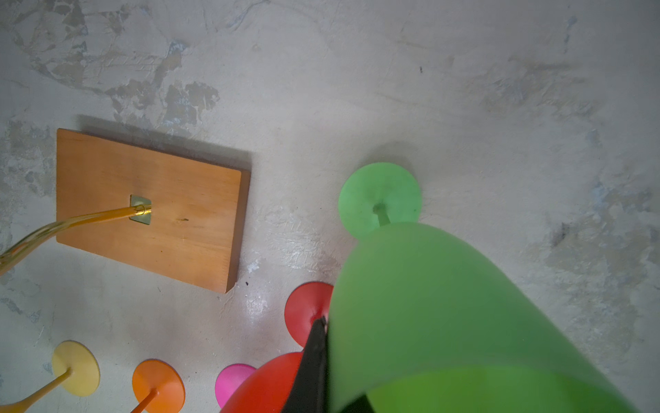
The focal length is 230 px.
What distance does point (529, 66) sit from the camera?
0.628 feet

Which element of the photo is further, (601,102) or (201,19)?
(201,19)

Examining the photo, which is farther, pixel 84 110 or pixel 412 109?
pixel 84 110

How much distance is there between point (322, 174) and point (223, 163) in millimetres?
106

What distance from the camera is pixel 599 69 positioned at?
184 mm

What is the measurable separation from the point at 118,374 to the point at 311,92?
41.0 cm

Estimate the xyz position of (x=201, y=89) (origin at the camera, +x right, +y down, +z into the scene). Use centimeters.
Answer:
(-12.7, -10.9, 23.7)

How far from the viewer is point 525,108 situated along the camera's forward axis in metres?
0.195

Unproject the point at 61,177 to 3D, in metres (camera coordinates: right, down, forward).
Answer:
(-0.289, -0.027, 0.253)

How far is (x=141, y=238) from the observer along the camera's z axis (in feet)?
0.809

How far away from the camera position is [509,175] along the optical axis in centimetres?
20.3

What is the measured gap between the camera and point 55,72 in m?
0.261

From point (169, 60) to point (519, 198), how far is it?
0.359 meters

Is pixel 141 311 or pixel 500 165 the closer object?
pixel 500 165

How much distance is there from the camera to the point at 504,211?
208 millimetres

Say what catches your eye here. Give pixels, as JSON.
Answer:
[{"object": "green glass", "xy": [446, 304]}]

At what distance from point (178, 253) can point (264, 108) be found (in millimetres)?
165

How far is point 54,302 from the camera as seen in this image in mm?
304
